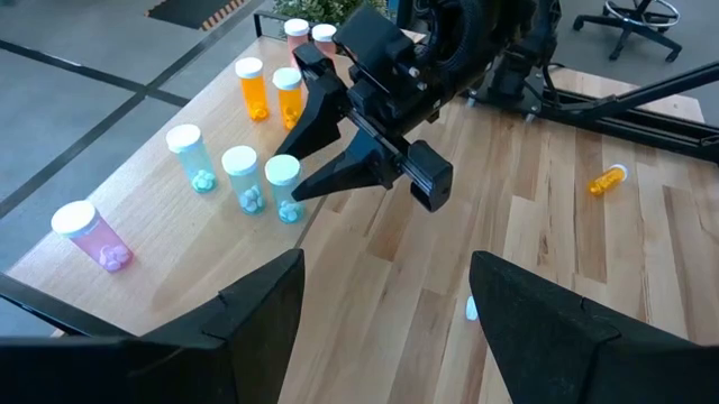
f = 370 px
1. check: width of the pink bottle at (79, 223) < 5 centimetres?
Yep
2. how long the pink bottle at (79, 223) is? A rough figure will do.
6 centimetres
3. Which one's nearer, the orange medicine bottle at (615, 174) or the pink bottle at (79, 223)?
The pink bottle
